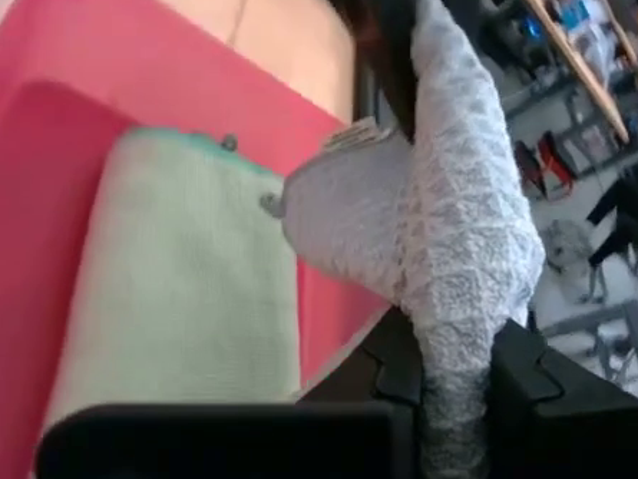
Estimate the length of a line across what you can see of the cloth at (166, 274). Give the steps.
Physical span ≈ 8.8 cm
Endpoints: (77, 277), (294, 270)
Apparent span = sqrt((294 - 77)^2 + (277 - 270)^2) = 217 px
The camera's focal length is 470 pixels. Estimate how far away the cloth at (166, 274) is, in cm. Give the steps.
Depth = focal length * physical span / apparent span = 470 * 8.8 / 217 = 19.1 cm
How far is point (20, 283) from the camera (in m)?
0.180
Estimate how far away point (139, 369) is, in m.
0.160
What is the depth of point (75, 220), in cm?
20.4
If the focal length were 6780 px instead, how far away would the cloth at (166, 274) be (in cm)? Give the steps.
Depth = focal length * physical span / apparent span = 6780 * 8.8 / 217 = 274.9 cm
